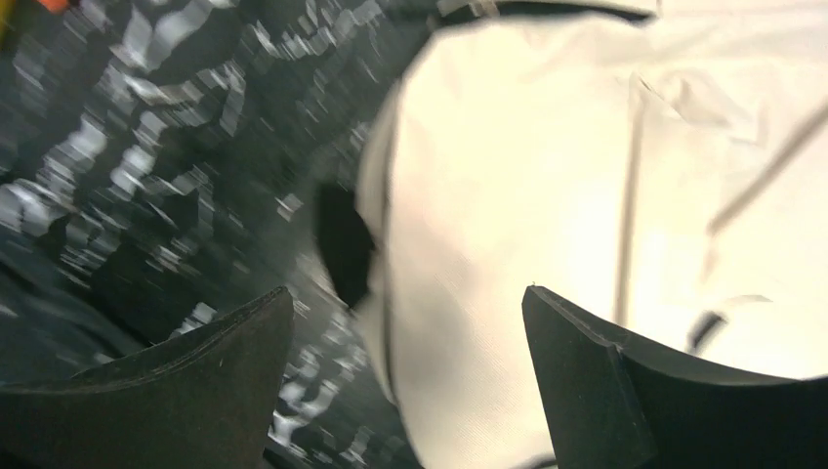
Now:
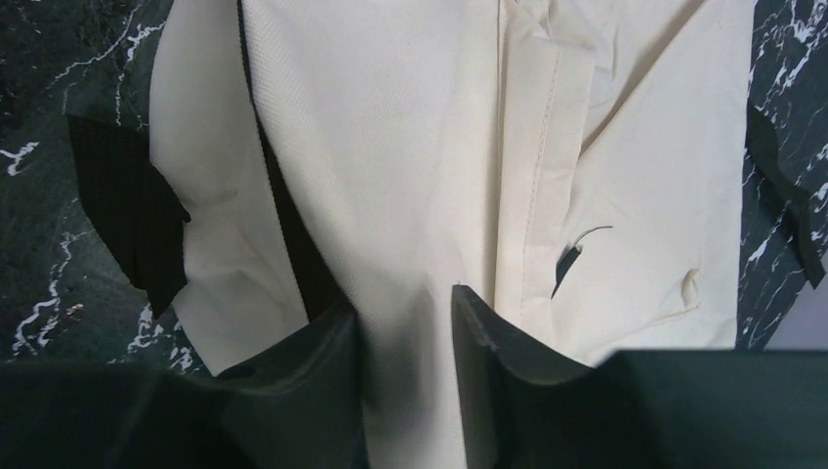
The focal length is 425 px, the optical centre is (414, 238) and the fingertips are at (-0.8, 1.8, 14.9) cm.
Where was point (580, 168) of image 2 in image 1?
[720, 235]
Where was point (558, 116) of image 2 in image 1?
[687, 184]
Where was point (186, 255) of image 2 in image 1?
[369, 274]
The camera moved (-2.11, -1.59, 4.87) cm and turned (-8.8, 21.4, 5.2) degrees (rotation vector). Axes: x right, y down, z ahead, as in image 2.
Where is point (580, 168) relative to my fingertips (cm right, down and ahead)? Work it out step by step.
In image 1: (720, 235)
Lens distortion: small
Corrected for the turn = (720, 235) rotated by (8.8, -21.4, -5.2) degrees = (522, 157)
Shift in x = 522 - 580 = -58 px
Pixels from centre = 522 - 414 = 108 px
Depth = (focal length * move right - pixels from centre * move ahead) / shift = (425 * (-2.11) - 108 * 4.87) / (-58) = (-896.75 - 525.96) / (-58) = -1422.71 / (-58) = 24.5 cm
Right of the camera = (x - centre x) * depth / focal length = (580 - 414) * 24.5 / 425 = 9.6 cm
Down from the camera = (y - centre y) * depth / focal length = (168 - 238) * 24.5 / 425 = -4.0 cm
From the fingertips = (right, down, depth) - fingertips = (9.6, -4.0, 24.5) - (-0.8, 1.8, 14.9) = (10.4, -5.8, 9.6) cm
Would closing now pinch that exact spot? no
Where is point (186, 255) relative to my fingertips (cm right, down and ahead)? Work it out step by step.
In image 1: (369, 274)
Lens distortion: small
Corrected for the turn = (369, 274) rotated by (8.8, -21.4, -5.2) degrees = (194, 221)
Shift in y = 221 - 255 = -34 px
Pixels from centre = 221 - 238 = -17 px
Depth = (focal length * move down - pixels from centre * move ahead) / shift = (425 * (-1.59) - (-17) * 4.87) / (-34) = (-675.75 - (-82.79)) / (-34) = -592.96 / (-34) = 17.4 cm
Right of the camera ≈ -9.5 cm
Down from the camera ≈ 0.7 cm
From the fingertips = (right, down, depth) - fingertips = (-9.5, 0.7, 17.4) - (-0.8, 1.8, 14.9) = (-8.7, -1.1, 2.5) cm
Would closing now pinch that exact spot? no
